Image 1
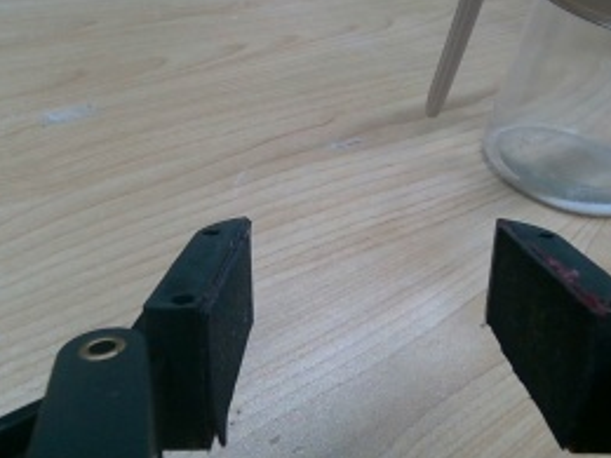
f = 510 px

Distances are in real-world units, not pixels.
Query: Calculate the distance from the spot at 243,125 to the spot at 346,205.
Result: distance from the spot at 243,125 to the spot at 346,205 is roughly 7.0 cm
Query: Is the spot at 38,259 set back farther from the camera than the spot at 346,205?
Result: no
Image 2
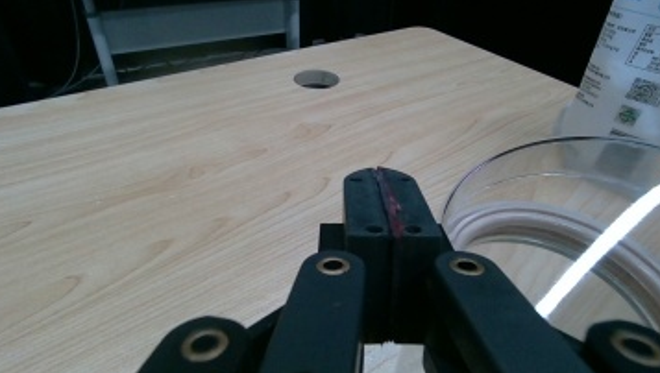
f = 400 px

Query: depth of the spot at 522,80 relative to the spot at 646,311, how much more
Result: The depth gap between the spot at 646,311 and the farther spot at 522,80 is 36.1 cm.
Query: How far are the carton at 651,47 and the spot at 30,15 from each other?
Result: The carton at 651,47 and the spot at 30,15 sit about 170.8 cm from each other.
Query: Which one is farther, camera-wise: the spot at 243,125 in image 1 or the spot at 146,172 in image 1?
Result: Of the spot at 243,125 in image 1 and the spot at 146,172 in image 1, the one farther from the camera is the spot at 243,125 in image 1.
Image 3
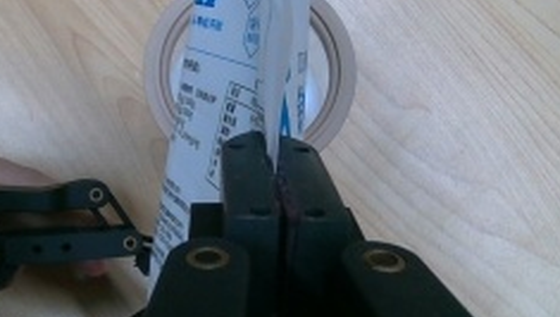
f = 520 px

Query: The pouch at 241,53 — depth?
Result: The pouch at 241,53 is at a depth of 14.2 cm.
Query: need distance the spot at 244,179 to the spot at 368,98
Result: The 3D distance between the spot at 244,179 and the spot at 368,98 comes to 20.9 cm.
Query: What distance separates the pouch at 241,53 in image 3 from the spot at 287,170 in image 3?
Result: A straight line from the pouch at 241,53 in image 3 to the spot at 287,170 in image 3 would be 5.5 cm long.
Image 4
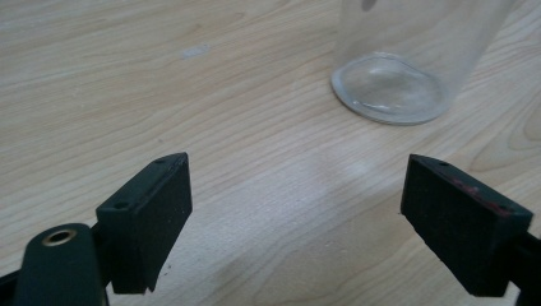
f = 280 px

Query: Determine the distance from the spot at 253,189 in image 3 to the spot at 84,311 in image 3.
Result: The spot at 253,189 in image 3 and the spot at 84,311 in image 3 sit about 21.8 cm from each other.
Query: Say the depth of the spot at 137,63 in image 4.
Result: The picture puts the spot at 137,63 in image 4 at a depth of 21.5 cm.
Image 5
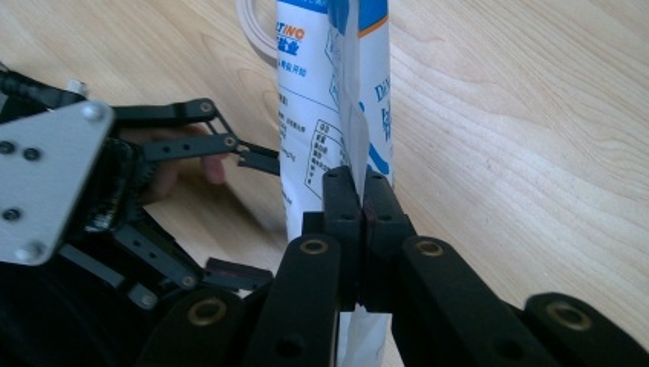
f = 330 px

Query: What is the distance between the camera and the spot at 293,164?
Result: The camera is separated from the spot at 293,164 by 14.5 cm.
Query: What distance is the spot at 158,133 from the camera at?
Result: The z-distance from the camera to the spot at 158,133 is 17.9 cm.
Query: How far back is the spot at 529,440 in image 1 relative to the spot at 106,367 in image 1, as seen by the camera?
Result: The additional distance from the camera to the spot at 529,440 in image 1, beyond the spot at 106,367 in image 1, is 7.3 cm.
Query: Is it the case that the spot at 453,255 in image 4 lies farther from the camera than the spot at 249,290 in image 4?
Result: no
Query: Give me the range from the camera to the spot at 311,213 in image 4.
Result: The range from the camera to the spot at 311,213 in image 4 is 13.4 cm.
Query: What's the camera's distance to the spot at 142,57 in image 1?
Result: The depth of the spot at 142,57 in image 1 is 28.2 cm.
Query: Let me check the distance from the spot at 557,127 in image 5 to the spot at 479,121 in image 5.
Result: The 3D distance between the spot at 557,127 in image 5 and the spot at 479,121 in image 5 comes to 5.9 cm.
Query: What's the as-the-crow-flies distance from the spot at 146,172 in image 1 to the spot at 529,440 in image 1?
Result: A string stretched from the spot at 146,172 in image 1 to the spot at 529,440 in image 1 would measure 16.5 cm.
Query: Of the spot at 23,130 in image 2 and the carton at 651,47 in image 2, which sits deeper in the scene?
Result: Of the spot at 23,130 in image 2 and the carton at 651,47 in image 2, the camera is farther from the spot at 23,130 in image 2.
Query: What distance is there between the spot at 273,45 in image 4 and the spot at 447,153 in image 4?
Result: The spot at 273,45 in image 4 and the spot at 447,153 in image 4 are 14.8 cm apart.
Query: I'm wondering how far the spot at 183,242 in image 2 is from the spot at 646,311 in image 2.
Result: The real-world distance between the spot at 646,311 in image 2 and the spot at 183,242 in image 2 is approximately 22.3 cm.
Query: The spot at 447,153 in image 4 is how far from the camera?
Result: The spot at 447,153 in image 4 lies at roughly 15.3 cm from the camera.
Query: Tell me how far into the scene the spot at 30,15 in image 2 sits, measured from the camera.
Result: Seen from the camera, the spot at 30,15 in image 2 lies at a depth of 135.0 cm.
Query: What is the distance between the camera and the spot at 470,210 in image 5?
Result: In camera coordinates, the spot at 470,210 in image 5 has a depth of 25.6 cm.
